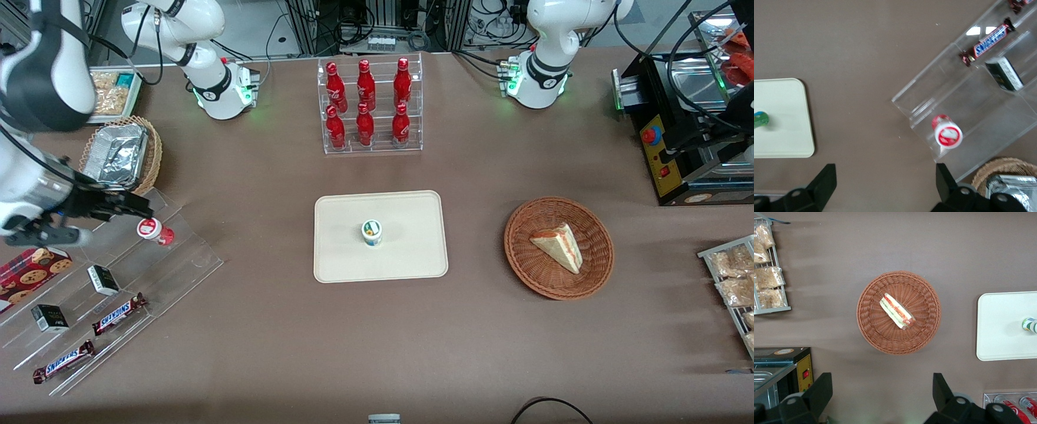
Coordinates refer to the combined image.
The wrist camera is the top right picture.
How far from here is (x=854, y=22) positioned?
1.570 ft

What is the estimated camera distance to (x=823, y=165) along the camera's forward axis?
58.3 cm

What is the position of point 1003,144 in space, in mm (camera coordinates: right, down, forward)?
(299, 107, 477)

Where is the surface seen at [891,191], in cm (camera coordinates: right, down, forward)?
(-2.0, 29.3, 58.4)

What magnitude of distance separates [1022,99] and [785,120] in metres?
0.732

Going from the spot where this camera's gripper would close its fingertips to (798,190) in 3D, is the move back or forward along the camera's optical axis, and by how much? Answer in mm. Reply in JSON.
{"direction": "back", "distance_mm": 57}

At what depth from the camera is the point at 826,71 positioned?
513 mm

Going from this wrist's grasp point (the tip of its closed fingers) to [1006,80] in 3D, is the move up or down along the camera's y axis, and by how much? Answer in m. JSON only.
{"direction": "up", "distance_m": 0.107}

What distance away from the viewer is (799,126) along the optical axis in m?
0.557

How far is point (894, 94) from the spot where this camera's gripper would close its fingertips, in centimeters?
36.9

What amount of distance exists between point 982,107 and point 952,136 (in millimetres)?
210

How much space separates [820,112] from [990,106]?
20.43 inches

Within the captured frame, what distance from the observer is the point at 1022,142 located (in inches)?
20.27

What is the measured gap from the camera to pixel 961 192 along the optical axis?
94 mm

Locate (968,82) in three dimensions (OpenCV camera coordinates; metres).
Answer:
(0.203, -0.068, 0.489)

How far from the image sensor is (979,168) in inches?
21.22

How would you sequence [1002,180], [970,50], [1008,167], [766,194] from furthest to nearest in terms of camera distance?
[766,194] > [1008,167] > [1002,180] > [970,50]

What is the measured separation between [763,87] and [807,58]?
0.596 ft

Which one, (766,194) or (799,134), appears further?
(766,194)

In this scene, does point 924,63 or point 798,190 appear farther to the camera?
point 924,63

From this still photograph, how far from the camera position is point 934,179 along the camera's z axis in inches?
22.14

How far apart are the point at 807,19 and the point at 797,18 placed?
0.100 feet

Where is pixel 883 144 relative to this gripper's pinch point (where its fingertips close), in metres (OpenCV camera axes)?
(-0.035, 0.069, 0.395)

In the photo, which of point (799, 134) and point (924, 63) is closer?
point (924, 63)

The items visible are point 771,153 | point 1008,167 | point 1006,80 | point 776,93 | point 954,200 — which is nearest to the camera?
point 954,200

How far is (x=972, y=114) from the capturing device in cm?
50.7

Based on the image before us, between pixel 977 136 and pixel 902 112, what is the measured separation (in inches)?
9.38
